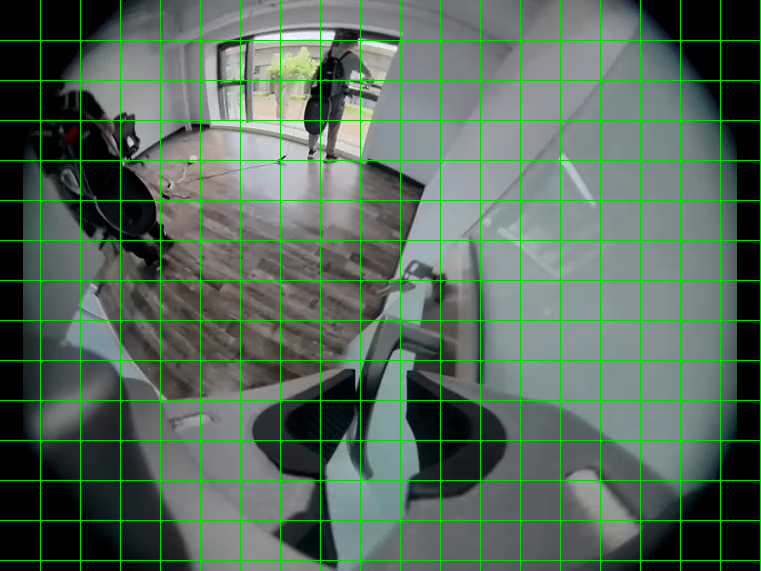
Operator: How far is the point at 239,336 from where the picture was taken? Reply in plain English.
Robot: Estimated at 2.8 feet.
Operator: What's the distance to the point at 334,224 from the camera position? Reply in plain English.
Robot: Somewhere near 5.0 feet.
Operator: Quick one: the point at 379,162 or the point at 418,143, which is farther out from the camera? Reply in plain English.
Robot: Farther: the point at 379,162
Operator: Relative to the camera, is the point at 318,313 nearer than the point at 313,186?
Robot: Yes.
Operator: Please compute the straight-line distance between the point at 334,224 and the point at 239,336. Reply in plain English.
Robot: Close to 4.0 feet.
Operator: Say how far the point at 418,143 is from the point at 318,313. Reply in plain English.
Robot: Just about 7.4 feet.
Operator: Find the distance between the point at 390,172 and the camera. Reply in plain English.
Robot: Approximately 7.1 feet.
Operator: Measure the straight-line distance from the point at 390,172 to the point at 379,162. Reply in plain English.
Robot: Around 0.7 feet.
